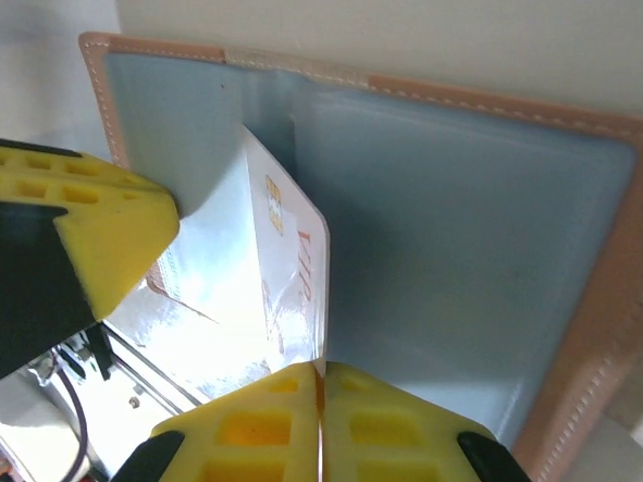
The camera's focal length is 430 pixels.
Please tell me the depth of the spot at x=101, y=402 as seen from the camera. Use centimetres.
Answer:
About 35.8 cm.
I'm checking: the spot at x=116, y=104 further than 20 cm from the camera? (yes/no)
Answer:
no
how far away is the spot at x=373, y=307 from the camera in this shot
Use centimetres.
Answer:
It's about 11.2 cm away.
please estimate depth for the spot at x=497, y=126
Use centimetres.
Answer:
The depth is 7.3 cm.
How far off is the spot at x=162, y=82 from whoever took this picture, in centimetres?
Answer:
The depth is 12.2 cm.
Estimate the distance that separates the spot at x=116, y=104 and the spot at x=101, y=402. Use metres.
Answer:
Close to 0.304 m.
